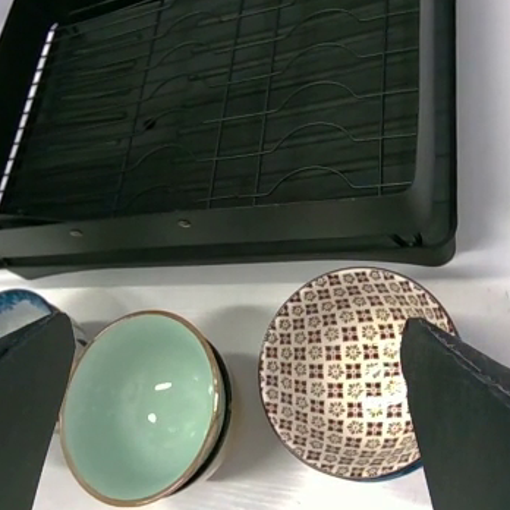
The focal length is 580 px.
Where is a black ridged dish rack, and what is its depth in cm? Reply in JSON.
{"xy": [233, 91], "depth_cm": 50.7}
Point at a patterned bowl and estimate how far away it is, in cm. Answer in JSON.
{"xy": [334, 392], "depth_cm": 36.7}
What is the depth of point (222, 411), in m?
0.342
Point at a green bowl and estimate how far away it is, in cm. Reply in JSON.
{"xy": [142, 414], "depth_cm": 40.0}
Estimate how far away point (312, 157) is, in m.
0.443
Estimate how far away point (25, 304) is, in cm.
46.7
